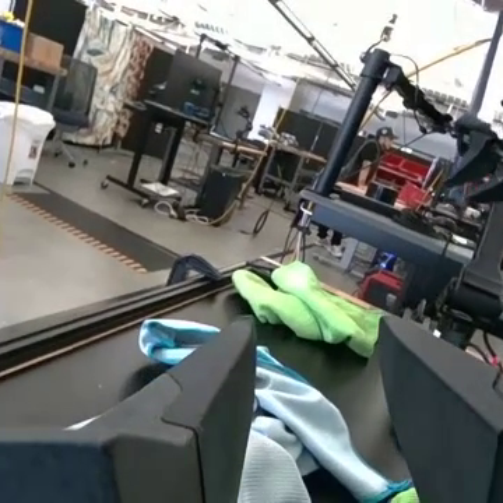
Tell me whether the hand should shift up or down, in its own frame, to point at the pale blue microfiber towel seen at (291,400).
down
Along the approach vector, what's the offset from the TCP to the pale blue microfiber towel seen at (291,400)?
0.223 meters
